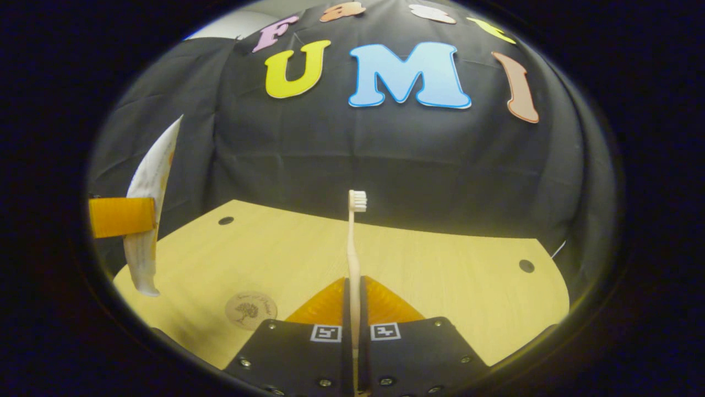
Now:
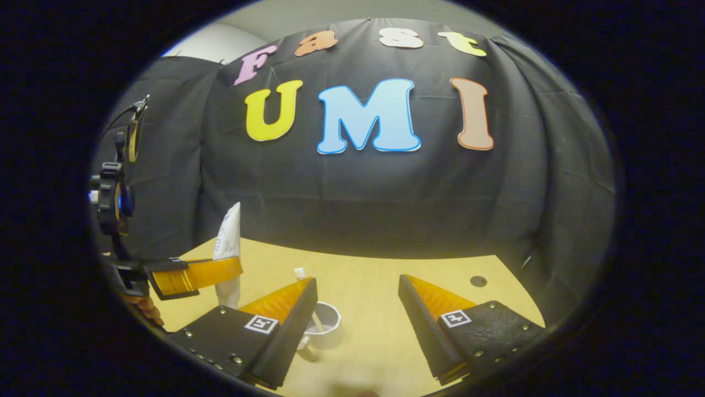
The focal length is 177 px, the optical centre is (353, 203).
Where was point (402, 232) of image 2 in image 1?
[445, 203]
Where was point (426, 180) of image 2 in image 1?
[476, 144]
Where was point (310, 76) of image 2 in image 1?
[338, 38]
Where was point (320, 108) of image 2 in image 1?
[352, 63]
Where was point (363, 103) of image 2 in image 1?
[403, 59]
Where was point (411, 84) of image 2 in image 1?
[453, 48]
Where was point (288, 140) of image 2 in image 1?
[313, 96]
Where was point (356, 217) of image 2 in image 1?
[392, 181]
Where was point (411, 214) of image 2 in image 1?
[457, 181]
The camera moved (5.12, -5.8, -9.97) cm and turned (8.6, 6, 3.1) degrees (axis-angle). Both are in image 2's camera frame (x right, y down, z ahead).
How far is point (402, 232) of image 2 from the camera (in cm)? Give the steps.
In image 1: (445, 203)
Lens distortion: too large to triangulate
Depth by eye: about 59.7 cm
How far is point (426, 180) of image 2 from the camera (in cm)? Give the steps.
In image 1: (476, 144)
Lens distortion: too large to triangulate
Depth by eye: about 53.1 cm
